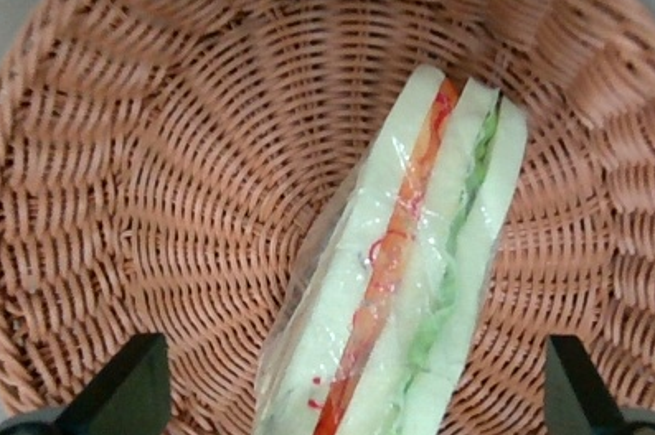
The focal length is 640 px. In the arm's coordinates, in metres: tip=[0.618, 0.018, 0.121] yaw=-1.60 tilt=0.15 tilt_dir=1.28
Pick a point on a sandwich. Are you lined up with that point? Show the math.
Sandwich: at (398, 312)
Where the gripper would land: (374, 318)
Offset right in the image ≈ 0.006 m
Offset up in the image ≈ -0.001 m
Image right, in the arm's axes = (cos(yaw), sin(yaw)) = (cos(-1.60), sin(-1.60)) = (-0.029, -1.000)
Image up, in the arm's axes = (-sin(yaw), cos(yaw)) = (1.000, -0.029)
Move = offset right × image right + offset up × image up = 0.006 × (-0.029, -1.000) + (-0.001) × (1.000, -0.029) = (-0.001, -0.006) m
New position = tip + move = (0.618, 0.018) + (-0.001, -0.006) = (0.617, 0.012) m
Distance to move = √((-0.001)² + (-0.006)²) = 0.006 m
Lined up (within 0.02 m)? 0.006 < 0.02, so yes
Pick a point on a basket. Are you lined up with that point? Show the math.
Basket: at (127, 147)
Where the gripper would land: (374, 318)
Offset right in the image ≈ -0.129 m
Offset up in the image ≈ 0.033 m
Image right, in the arm's axes = (cos(yaw), sin(yaw)) = (cos(-1.60), sin(-1.60)) = (-0.029, -1.000)
Image up, in the arm's axes = (-sin(yaw), cos(yaw)) = (1.000, -0.029)
Move = offset right × image right + offset up × image up = -0.129 × (-0.029, -1.000) + 0.033 × (1.000, -0.029) = (0.037, 0.128) m
New position = tip + move = (0.618, 0.018) + (0.037, 0.128) = (0.655, 0.146) m
Distance to move = √(0.037² + 0.128²) = 0.133 m
Lined up (within 0.02 m)? 0.133 ≥ 0.02, so no
